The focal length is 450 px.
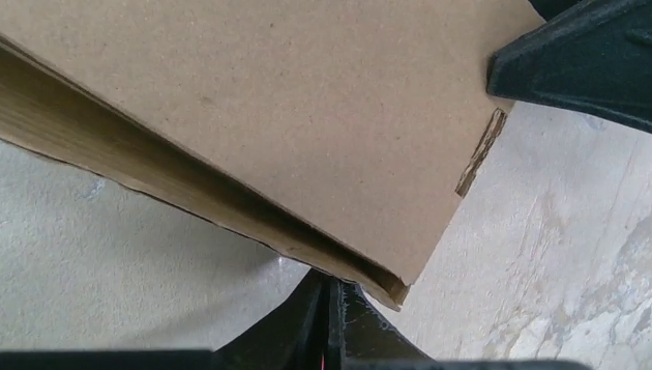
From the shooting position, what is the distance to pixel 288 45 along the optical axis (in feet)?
0.327

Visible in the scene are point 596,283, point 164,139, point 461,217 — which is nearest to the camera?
point 164,139

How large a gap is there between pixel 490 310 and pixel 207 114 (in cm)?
18.3

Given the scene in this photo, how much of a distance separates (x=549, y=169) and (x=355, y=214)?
0.151 meters

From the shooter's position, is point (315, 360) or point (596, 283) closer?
point (315, 360)

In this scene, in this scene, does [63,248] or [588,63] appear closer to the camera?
[588,63]

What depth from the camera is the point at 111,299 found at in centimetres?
14.3

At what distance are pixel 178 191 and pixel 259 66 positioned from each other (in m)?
0.033

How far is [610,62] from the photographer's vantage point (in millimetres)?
112

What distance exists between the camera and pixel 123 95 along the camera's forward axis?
0.280ft

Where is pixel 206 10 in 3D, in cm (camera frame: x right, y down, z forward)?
(-2.4, -3.5, 9.1)

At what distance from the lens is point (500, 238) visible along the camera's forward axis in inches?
8.41

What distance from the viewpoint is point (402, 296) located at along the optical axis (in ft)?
0.423

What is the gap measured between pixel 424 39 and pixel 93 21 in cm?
7.5

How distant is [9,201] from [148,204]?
0.115ft

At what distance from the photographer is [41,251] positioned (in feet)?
0.436

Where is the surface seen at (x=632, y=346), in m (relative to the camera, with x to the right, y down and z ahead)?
(0.214, 0.113, 0.290)

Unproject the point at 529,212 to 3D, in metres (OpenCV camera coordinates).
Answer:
(0.104, 0.014, 0.219)

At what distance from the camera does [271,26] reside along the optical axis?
97mm

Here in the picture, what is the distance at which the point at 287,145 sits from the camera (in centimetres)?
10.3

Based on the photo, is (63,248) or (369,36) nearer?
(369,36)

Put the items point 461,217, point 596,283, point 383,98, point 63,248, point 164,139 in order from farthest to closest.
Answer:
point 596,283, point 461,217, point 63,248, point 383,98, point 164,139

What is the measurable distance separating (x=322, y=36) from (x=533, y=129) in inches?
5.84
